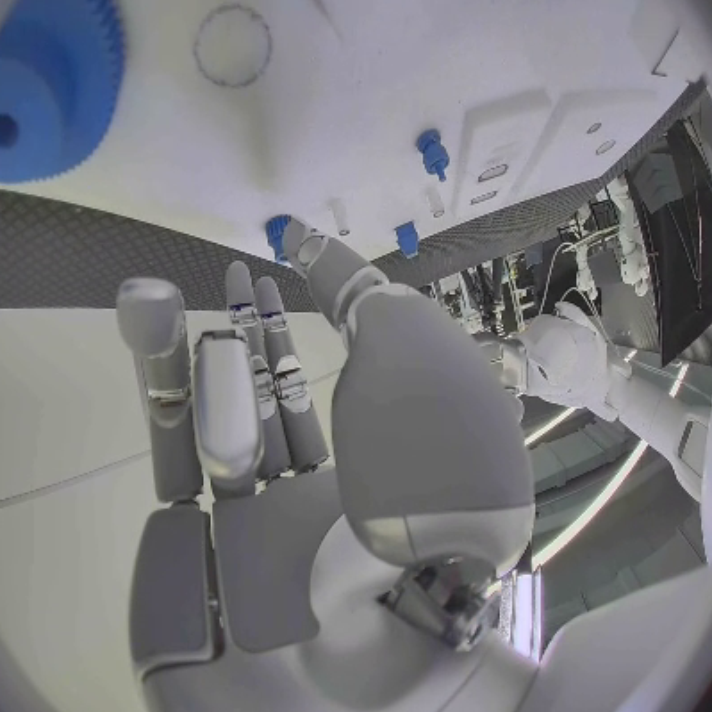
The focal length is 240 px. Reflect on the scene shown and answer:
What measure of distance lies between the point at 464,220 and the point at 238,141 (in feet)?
0.85

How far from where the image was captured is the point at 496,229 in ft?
1.07

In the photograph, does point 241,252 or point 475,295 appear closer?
point 241,252

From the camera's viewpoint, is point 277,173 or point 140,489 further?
point 140,489

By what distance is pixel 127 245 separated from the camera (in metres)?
0.10

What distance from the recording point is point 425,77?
2.86 inches

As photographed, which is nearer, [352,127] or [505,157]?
[352,127]

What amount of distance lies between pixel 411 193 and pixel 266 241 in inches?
4.61

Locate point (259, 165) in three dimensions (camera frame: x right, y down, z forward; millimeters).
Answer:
(-46, -74, 95)

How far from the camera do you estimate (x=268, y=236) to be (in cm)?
14.5

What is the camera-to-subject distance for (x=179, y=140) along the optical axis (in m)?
0.06

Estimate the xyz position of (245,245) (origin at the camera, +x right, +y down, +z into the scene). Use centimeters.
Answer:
(-8.4, -6.7, 16.3)

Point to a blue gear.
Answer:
[43, 70]

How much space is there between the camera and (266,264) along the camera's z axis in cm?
21.3

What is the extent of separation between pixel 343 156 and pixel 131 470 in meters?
1.26

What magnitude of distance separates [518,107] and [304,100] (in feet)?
0.39

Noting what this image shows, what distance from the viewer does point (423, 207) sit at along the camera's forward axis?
7.75 inches

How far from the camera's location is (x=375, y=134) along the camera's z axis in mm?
101
